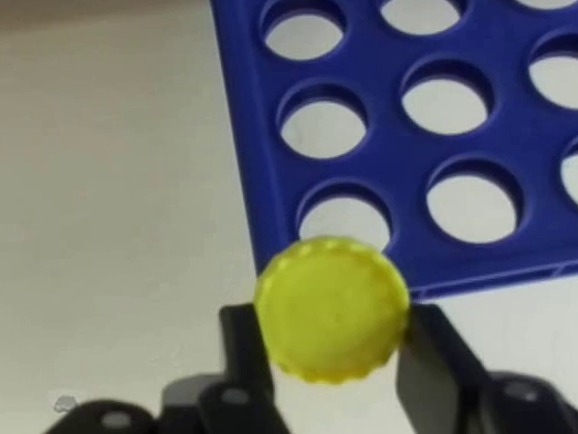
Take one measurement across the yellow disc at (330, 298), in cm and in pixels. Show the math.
Real span ≈ 2.9 cm
Opposite edges: (313, 239), (354, 378)
Span in pixels = sqrt((354 - 313)^2 + (378 - 239)^2) = 145 px
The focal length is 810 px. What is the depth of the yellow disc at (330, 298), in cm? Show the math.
Distance = focal length * real span / span in pixels = 810 * 2.9 / 145 = 16.2 cm
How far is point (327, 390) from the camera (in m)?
0.417
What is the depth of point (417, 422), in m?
0.157
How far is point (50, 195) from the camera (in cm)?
45.0
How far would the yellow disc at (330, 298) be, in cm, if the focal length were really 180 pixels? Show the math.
Distance = focal length * real span / span in pixels = 180 * 2.9 / 145 = 3.6 cm
